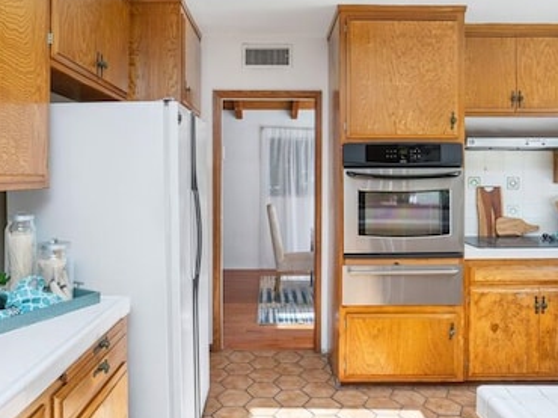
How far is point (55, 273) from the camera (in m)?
1.612
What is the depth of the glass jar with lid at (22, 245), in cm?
159.2
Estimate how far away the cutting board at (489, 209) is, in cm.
322.5
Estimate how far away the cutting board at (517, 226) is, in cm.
315.6
